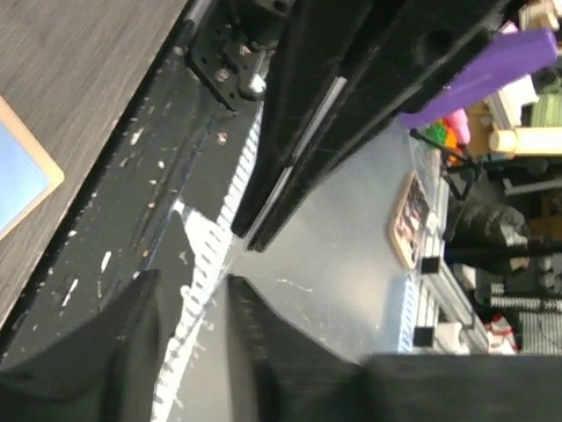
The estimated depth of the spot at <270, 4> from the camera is 0.194 m.
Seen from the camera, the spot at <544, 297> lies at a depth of 3.522 m.
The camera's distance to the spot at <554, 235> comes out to 3.526 m.
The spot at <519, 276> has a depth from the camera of 3.546 m.
